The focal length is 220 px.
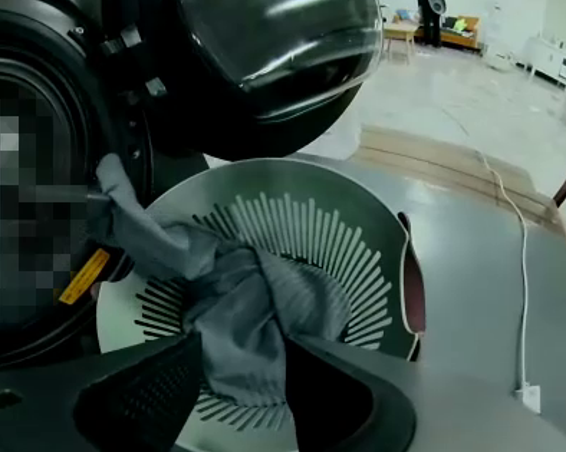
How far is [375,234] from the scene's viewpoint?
0.25 metres

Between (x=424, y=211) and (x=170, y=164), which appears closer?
(x=170, y=164)

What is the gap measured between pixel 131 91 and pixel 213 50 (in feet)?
0.37

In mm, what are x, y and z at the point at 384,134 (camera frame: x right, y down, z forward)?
(542, -480, 1071)

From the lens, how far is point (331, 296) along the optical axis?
1.120 ft

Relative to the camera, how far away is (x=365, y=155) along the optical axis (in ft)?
2.93

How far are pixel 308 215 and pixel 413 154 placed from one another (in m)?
0.84

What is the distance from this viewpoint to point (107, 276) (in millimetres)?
265

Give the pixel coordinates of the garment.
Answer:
(246,300)

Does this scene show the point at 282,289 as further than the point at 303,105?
Yes

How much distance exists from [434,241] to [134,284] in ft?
2.10

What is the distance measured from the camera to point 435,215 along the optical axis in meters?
0.55

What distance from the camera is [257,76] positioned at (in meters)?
0.23

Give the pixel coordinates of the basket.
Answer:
(346,243)

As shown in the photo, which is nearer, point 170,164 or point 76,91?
point 76,91

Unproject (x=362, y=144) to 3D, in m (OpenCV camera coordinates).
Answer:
(0.373, -0.375, 0.961)

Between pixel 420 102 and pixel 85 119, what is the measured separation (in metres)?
2.18

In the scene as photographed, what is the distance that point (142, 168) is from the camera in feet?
0.91

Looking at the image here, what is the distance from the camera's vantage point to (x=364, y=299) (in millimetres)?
304
